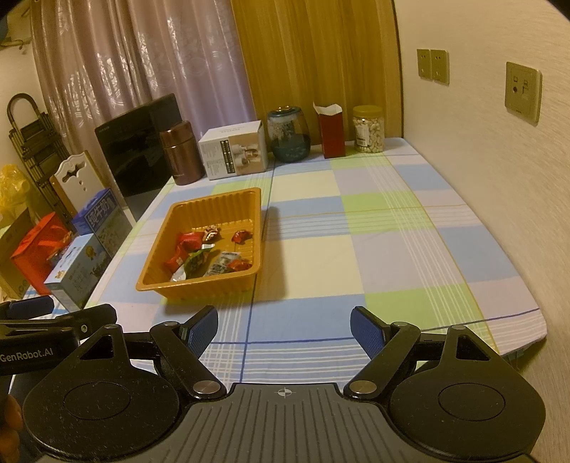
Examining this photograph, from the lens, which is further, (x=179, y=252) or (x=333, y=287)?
(x=179, y=252)

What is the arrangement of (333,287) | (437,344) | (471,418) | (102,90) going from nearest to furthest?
(471,418), (437,344), (333,287), (102,90)

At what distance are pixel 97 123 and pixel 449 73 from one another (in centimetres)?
215.6

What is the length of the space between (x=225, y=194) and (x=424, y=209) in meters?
0.437

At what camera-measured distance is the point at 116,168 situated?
0.999 meters

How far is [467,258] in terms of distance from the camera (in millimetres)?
387

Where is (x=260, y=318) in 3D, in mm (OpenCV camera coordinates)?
(-34, 107, 386)

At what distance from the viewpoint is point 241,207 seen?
586 millimetres

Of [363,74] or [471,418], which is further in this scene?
[363,74]

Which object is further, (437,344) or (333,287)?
(333,287)

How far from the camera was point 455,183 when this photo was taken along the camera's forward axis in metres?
0.545

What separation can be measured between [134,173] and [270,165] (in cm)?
65.6

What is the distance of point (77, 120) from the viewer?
1463mm

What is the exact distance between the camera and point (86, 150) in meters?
1.268

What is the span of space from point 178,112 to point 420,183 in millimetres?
1079

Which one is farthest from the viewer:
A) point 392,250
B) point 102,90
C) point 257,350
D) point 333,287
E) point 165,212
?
point 102,90

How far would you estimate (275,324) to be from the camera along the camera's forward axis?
373 millimetres

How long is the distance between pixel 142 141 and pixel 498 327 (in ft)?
4.005

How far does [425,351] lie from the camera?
0.263 ft

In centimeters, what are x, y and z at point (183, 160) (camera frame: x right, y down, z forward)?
(-31.4, -27.1, 77.1)

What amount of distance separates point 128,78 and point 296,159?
147.0 centimetres

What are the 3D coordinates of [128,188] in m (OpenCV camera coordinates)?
(-0.719, -0.270, 1.071)

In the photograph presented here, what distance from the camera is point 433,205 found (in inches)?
20.38
